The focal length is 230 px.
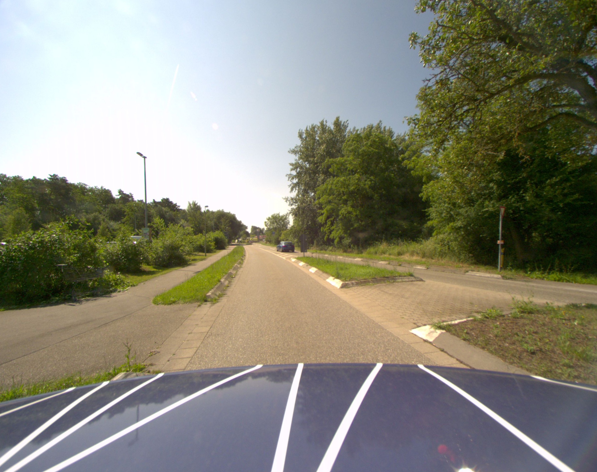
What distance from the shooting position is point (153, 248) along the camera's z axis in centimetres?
1605

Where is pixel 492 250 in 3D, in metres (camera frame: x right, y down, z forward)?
(11.36, 0.83, 13.46)

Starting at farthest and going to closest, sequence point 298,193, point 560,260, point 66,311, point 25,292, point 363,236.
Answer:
1. point 298,193
2. point 363,236
3. point 560,260
4. point 25,292
5. point 66,311

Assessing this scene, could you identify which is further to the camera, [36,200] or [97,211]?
[97,211]

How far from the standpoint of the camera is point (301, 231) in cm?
4017

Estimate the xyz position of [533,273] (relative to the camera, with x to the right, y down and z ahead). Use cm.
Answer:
(1135, 181, 1098)

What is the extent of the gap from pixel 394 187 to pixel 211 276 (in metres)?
22.0

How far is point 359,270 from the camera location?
10.3 metres

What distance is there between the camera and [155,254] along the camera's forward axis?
16.3m

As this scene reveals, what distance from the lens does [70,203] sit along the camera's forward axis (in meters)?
68.2

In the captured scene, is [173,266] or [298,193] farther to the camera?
[298,193]

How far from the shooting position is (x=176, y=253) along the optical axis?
58.9 ft

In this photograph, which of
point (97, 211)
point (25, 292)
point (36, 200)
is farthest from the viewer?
point (97, 211)

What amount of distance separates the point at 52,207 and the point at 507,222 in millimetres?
106565

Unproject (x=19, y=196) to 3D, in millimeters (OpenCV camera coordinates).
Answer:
(-74484, -10321, 63880)

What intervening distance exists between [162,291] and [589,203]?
18.1 metres

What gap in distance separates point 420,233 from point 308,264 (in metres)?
15.7

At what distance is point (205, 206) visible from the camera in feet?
93.2

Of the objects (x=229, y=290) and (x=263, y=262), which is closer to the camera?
(x=229, y=290)

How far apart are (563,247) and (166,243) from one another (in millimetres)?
25118

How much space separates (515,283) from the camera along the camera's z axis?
8871 millimetres

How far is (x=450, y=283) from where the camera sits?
28.7 feet

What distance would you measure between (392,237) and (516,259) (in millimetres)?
11738
